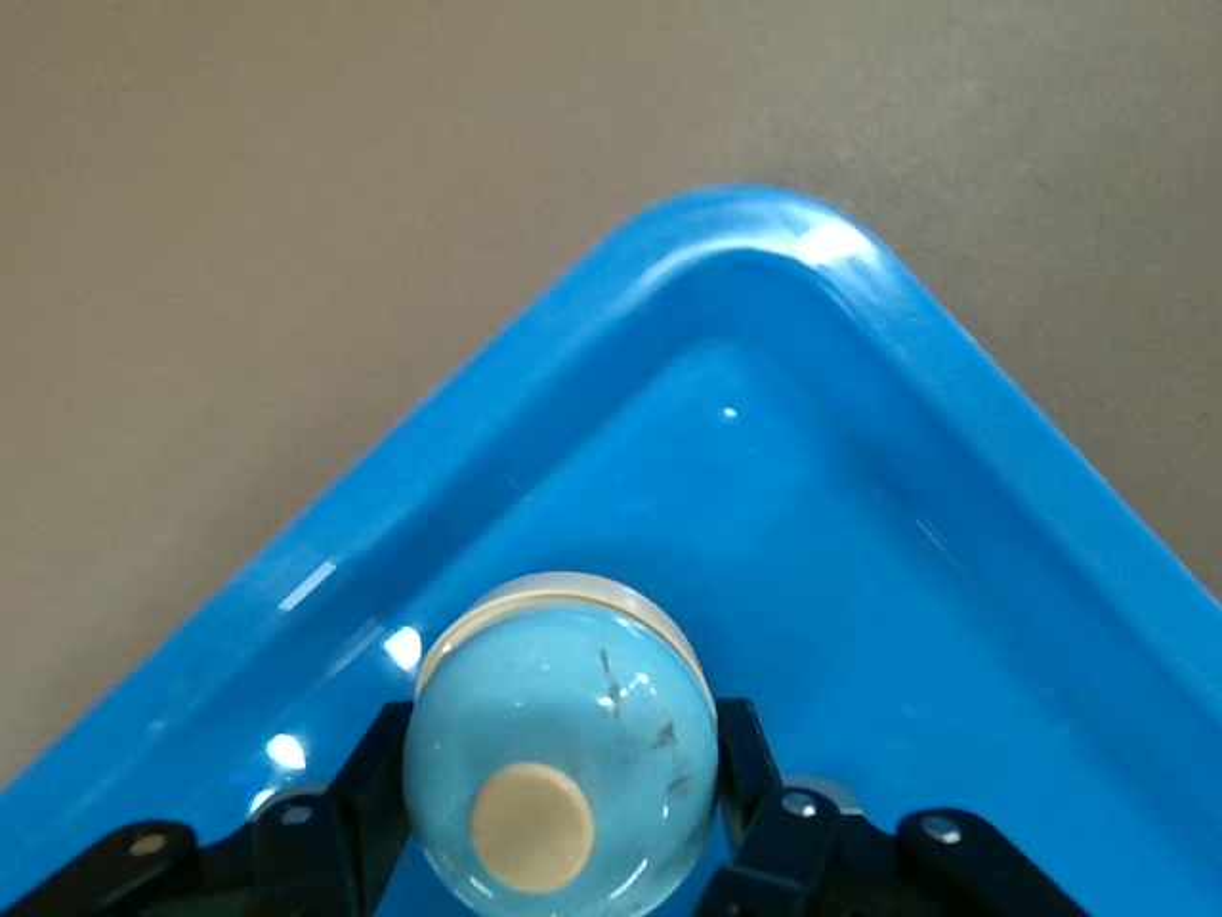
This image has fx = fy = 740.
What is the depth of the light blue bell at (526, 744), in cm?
13.1
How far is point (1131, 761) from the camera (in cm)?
16.5
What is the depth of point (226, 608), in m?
0.14
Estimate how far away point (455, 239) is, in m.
0.18
